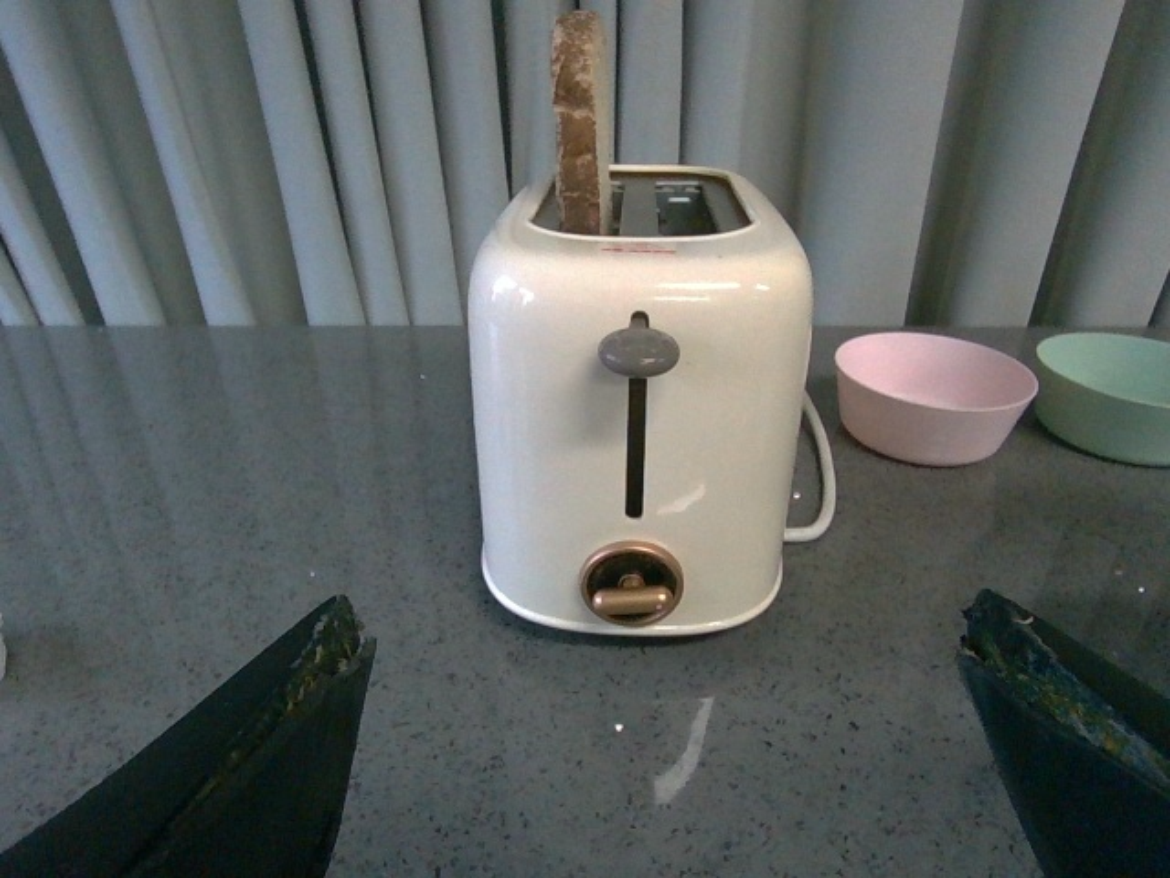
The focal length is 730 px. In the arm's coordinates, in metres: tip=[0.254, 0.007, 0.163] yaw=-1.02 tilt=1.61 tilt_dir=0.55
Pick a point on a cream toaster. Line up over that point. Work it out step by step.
Cream toaster: pixel (635, 394)
Going straight down, the gripper lands: below the image
Offset right in the image ~ 0.008 m
Offset up in the image ~ 0.138 m
Image right, in the arm's axes = (cos(yaw), sin(yaw)) = (cos(-1.02), sin(-1.02)) = (0.523, -0.852)
Image up, in the arm's axes = (-sin(yaw), cos(yaw)) = (0.852, 0.523)
Move = offset right * image right + offset up * image up = 0.008 * (0.523, -0.852) + 0.138 * (0.852, 0.523) = (0.122, 0.065) m
Target = tip + move = (0.254, 0.007) + (0.122, 0.065) = (0.376, 0.072) m
Length of the move = sqrt(0.122**2 + 0.065**2) = 0.138 m
Lined up already (within 0.02 m)? 0.138 >= 0.02, so no
